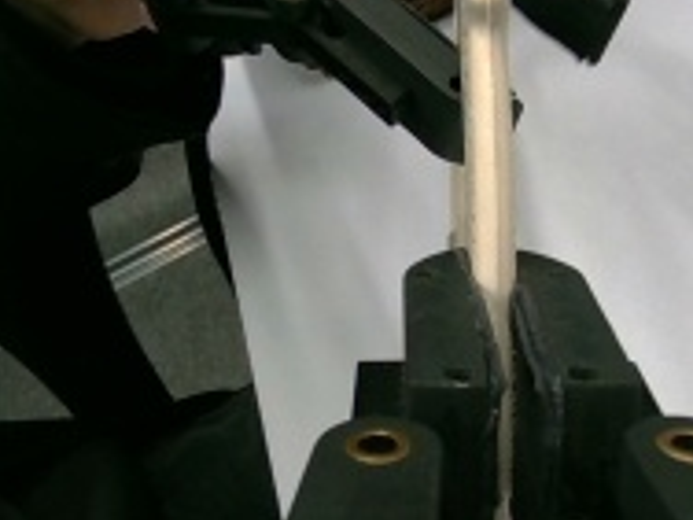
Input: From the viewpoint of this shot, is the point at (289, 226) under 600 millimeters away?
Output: yes
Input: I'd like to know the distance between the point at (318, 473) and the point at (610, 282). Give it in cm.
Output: 20.1 centimeters
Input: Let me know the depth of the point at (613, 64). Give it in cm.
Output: 31.6 centimeters
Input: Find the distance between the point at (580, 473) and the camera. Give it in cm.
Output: 7.6 centimeters
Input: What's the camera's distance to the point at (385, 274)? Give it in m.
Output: 0.291 meters
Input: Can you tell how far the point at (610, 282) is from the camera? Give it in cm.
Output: 24.8 centimeters
